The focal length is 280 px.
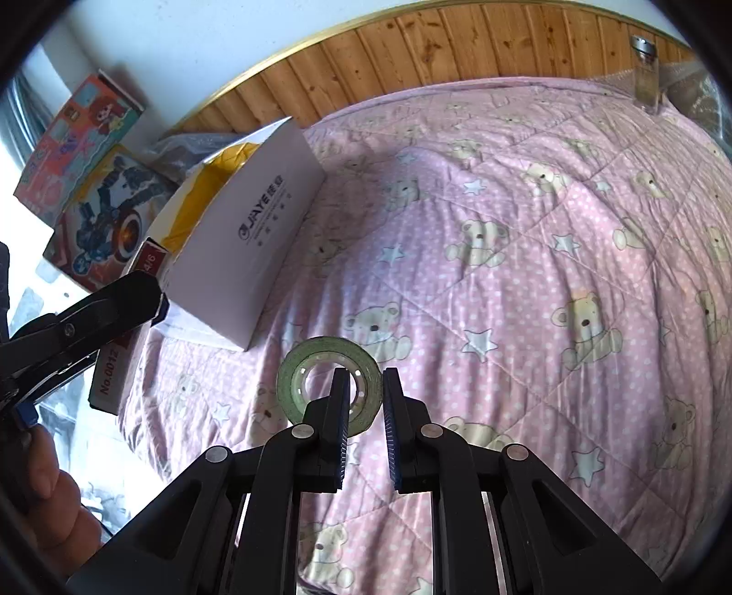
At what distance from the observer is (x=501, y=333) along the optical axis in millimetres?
193

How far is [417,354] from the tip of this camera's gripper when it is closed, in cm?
9.3

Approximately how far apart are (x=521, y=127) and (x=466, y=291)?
1.037 ft

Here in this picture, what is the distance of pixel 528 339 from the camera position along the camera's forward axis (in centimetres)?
18.3

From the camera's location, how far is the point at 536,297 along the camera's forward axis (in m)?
0.196

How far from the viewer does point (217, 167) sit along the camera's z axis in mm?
433

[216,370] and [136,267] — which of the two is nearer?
[136,267]

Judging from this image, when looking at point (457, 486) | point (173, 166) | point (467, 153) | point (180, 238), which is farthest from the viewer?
point (173, 166)

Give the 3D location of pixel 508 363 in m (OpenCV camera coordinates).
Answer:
(0.105, 0.043, 0.180)

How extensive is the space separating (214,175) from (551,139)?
0.579 metres

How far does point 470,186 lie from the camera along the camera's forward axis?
0.942 ft

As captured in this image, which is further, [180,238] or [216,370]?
[180,238]

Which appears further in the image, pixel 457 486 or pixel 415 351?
pixel 415 351

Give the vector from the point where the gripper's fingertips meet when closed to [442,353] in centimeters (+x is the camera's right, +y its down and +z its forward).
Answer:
(5.9, 0.1, 7.6)

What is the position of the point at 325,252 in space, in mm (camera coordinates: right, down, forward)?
(-42, -58, 318)

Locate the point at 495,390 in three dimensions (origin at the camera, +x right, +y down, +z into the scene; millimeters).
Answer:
(93, 60, 174)

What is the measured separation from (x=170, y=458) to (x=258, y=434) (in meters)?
0.164

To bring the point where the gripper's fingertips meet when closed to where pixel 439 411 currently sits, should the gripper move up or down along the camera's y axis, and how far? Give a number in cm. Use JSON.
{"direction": "down", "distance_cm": 3.9}

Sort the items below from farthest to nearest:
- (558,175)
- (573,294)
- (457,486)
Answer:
(558,175), (573,294), (457,486)

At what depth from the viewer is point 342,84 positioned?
524 mm

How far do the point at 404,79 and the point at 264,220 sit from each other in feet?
1.631

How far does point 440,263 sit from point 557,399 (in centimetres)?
15.4

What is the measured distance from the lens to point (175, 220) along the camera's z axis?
394mm

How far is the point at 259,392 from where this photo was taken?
0.230 meters

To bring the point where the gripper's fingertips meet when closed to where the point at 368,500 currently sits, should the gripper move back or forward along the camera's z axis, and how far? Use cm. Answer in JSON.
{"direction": "forward", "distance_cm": 3.4}

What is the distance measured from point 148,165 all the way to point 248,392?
88.8cm

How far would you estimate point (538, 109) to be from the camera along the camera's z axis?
0.336m
